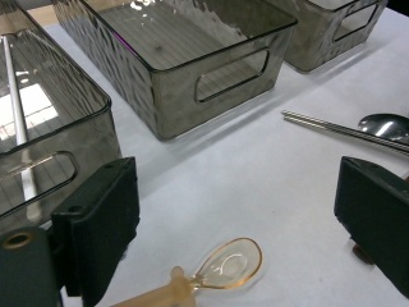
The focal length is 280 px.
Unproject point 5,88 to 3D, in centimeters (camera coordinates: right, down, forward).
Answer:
(-19.5, -6.3, 27.9)

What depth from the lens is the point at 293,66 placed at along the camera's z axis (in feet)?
1.100

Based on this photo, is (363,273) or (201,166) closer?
(363,273)

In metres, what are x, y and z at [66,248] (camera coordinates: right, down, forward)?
(-0.032, 0.022, 0.066)

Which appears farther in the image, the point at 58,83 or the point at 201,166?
the point at 58,83

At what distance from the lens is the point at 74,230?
6.3cm

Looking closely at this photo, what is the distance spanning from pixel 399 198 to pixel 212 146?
0.620 ft

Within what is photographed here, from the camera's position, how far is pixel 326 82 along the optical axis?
321 mm

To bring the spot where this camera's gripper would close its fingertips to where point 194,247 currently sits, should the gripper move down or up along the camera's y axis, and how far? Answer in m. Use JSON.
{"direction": "down", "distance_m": 0.058}

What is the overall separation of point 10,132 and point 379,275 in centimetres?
31.4

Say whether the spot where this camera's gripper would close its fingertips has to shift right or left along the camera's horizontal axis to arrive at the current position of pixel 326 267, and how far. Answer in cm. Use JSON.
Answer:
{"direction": "right", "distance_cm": 7.1}

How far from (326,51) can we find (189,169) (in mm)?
223

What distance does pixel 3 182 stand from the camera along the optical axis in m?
0.215

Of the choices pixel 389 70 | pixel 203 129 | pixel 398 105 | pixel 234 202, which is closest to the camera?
pixel 234 202

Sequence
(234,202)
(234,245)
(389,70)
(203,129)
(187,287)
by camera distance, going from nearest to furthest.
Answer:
1. (187,287)
2. (234,245)
3. (234,202)
4. (203,129)
5. (389,70)

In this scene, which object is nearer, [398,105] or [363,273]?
[363,273]

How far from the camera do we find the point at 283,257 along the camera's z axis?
0.193m

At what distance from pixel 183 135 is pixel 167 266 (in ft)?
0.383

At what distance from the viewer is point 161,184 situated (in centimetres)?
22.5

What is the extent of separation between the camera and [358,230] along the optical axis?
8.6 centimetres

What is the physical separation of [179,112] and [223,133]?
0.052 metres

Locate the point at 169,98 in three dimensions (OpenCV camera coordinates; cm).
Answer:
(-2.7, -4.2, 21.4)

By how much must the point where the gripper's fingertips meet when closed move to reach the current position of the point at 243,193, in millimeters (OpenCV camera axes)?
(18, 25, 111)

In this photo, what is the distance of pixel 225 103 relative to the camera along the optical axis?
265 mm

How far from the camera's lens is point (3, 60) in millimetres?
304

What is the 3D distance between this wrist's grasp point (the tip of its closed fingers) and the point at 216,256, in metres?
0.101

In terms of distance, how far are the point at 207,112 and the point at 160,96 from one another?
0.196 feet
